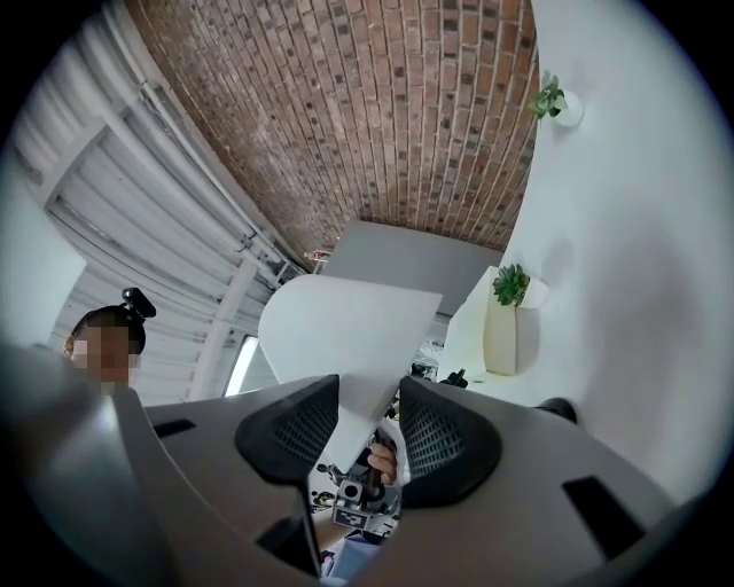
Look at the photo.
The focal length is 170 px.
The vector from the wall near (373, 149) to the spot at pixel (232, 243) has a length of 1441 millimeters.
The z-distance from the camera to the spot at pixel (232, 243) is 1327 millimeters.
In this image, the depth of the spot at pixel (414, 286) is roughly 906 millimeters.
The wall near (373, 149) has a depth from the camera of 711 millimeters.
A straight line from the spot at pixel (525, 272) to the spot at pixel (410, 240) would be 799 millimeters long.
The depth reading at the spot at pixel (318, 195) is 1130 millimeters.
